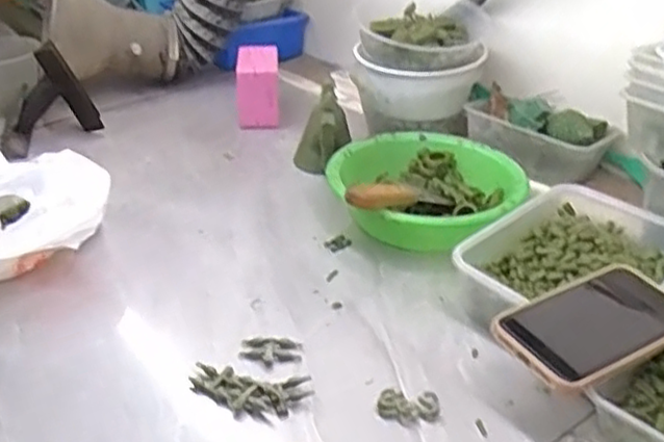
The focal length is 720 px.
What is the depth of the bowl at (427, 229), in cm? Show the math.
Edge pixels: (325, 179), (529, 179)
True size ≈ 21.9 cm
Size in the image = 529 - 325 = 204 px
Distance = focal length * true size / size in the image = 720 * 21.9 / 204 = 77.3 cm
